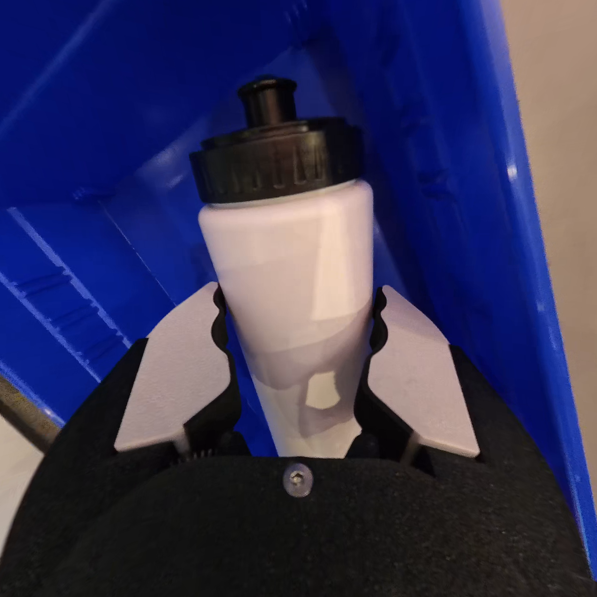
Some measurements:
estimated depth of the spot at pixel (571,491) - 90 mm
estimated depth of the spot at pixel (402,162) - 113 mm
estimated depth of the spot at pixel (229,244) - 92 mm
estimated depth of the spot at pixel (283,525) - 43 mm
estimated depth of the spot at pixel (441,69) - 62 mm
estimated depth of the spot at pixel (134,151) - 152 mm
